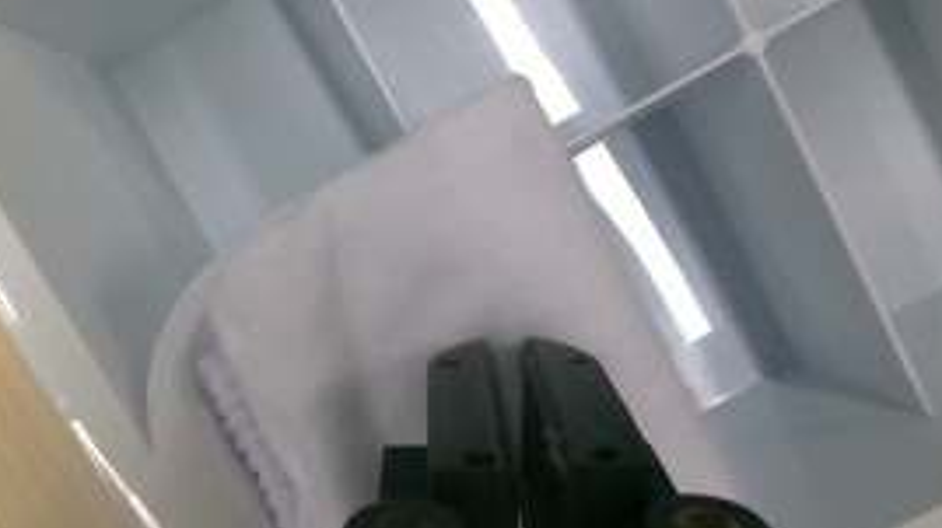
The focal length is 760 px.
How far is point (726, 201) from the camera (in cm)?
17.8
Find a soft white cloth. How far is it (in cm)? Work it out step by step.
Location: (449, 246)
Edges: (174, 485), (627, 279)
Span in the image = sqrt((627 - 174)**2 + (485 - 279)**2) = 498 px
True span ~ 7.6 cm
Depth = focal length * true span / span in the image = 760 * 7.6 / 498 = 11.6 cm
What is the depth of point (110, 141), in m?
0.16
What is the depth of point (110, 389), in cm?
11.4
